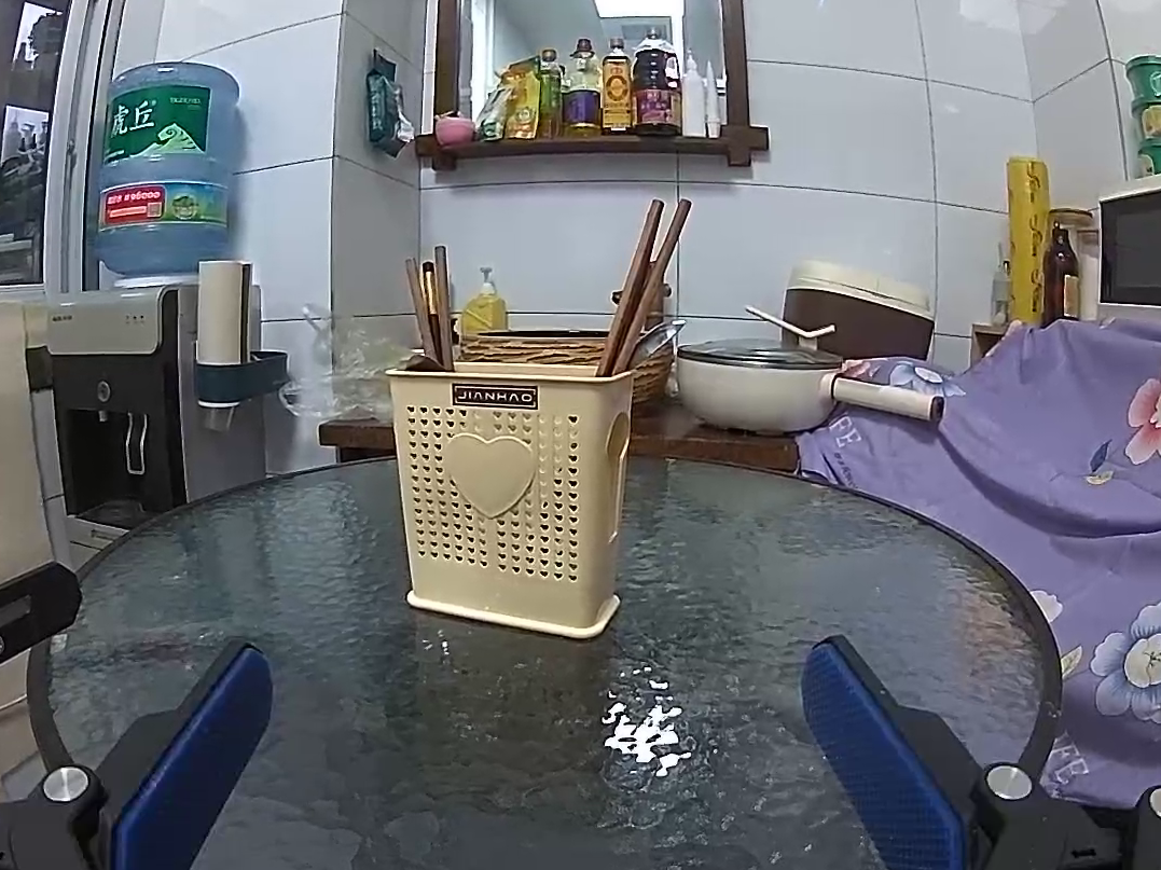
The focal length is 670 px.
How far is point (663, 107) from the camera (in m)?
1.200
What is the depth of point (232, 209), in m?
1.149
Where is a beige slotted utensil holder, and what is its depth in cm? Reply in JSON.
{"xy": [509, 452], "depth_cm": 37.9}
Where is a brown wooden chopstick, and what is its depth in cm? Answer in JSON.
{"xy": [652, 219], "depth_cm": 40.0}
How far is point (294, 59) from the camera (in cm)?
105.9
